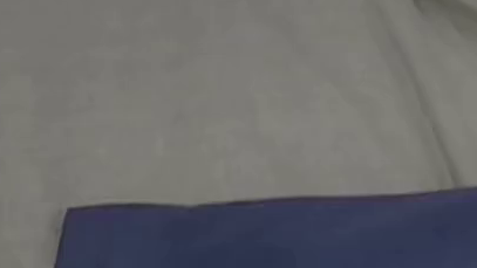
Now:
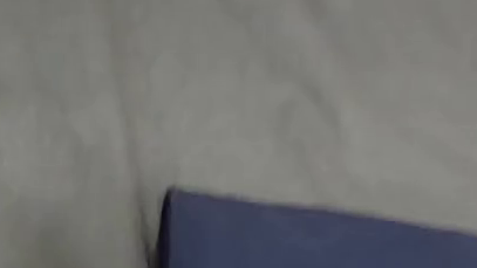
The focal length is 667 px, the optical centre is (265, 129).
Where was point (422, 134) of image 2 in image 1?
out of view
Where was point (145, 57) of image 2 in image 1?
out of view
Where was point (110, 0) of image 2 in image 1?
out of view
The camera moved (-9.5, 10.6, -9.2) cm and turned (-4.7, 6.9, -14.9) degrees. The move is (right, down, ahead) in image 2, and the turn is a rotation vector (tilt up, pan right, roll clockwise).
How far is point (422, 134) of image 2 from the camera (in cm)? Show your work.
In image 1: out of view, so can't triangulate
Depth ≈ 27.3 cm
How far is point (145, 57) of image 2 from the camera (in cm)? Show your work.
In image 1: out of view, so can't triangulate
Depth ≈ 25.6 cm
